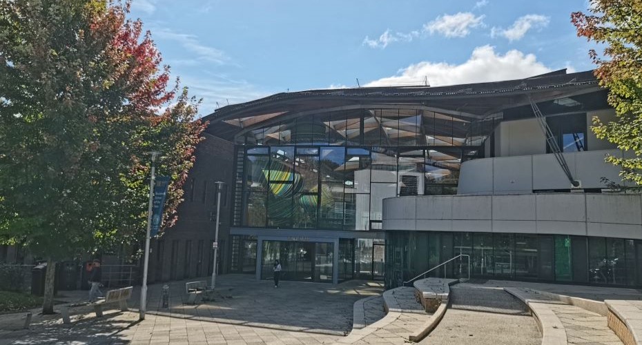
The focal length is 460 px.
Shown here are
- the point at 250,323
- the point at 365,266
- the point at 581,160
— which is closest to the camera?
the point at 250,323

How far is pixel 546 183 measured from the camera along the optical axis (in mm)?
22047

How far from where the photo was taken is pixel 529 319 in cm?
1181

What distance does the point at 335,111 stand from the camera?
32.1 m

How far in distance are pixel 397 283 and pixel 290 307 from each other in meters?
6.99

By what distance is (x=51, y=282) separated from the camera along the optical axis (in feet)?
51.6

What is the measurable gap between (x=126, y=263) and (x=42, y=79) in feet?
46.2

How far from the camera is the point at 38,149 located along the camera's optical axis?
568 inches

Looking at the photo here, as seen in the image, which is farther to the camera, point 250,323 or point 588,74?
point 588,74

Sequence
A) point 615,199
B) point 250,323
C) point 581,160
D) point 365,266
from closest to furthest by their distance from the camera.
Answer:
1. point 250,323
2. point 615,199
3. point 581,160
4. point 365,266

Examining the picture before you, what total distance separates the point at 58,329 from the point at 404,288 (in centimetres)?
1259

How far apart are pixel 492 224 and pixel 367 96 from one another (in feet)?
37.8

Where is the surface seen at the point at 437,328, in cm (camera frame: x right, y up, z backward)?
(270, -363, -1080)

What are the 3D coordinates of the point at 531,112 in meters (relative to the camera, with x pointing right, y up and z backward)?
(11.00, 3.13, -24.33)

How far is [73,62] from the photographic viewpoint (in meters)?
14.2

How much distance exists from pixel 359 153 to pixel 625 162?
1886 cm

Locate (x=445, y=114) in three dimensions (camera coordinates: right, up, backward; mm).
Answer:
(8059, 3728, -30062)

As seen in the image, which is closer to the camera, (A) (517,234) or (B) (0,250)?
(A) (517,234)

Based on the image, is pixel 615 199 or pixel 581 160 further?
pixel 581 160

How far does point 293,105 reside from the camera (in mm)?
30484

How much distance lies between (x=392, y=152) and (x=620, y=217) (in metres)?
16.2

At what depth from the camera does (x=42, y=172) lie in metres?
13.8

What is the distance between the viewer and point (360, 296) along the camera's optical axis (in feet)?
78.0
